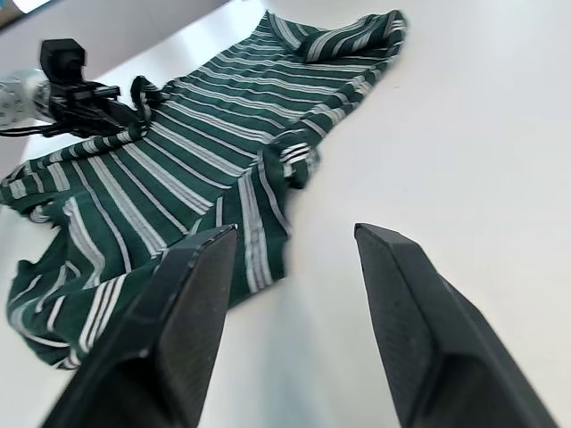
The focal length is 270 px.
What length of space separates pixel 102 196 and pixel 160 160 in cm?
6.0

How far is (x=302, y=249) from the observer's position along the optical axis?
0.460 ft

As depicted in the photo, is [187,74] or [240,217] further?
[187,74]

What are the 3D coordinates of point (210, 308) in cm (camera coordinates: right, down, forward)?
(-2.1, 2.3, 7.5)

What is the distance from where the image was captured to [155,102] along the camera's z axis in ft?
1.204

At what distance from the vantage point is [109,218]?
0.710 feet

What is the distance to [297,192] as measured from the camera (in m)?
0.169

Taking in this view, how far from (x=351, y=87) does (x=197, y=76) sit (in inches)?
10.81

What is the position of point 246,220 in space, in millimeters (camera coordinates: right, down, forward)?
(-25, -3, 161)

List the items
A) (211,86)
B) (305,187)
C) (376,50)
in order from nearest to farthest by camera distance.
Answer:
(305,187), (376,50), (211,86)

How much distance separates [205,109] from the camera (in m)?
0.307

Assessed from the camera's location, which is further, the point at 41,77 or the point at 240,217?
the point at 41,77

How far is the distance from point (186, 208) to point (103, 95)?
0.806ft

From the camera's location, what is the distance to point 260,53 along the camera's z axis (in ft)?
1.183

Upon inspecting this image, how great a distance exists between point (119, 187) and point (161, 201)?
6.7 cm

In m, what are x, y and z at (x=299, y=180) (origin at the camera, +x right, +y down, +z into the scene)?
(0.007, -0.029, 0.174)

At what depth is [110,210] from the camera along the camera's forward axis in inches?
8.84

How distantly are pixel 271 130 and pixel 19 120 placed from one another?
1.123ft

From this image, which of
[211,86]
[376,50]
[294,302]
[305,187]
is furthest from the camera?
[211,86]

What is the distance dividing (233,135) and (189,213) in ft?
0.300

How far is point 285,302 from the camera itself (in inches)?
4.90

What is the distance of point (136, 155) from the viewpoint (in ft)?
0.945

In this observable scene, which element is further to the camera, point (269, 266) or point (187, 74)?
point (187, 74)
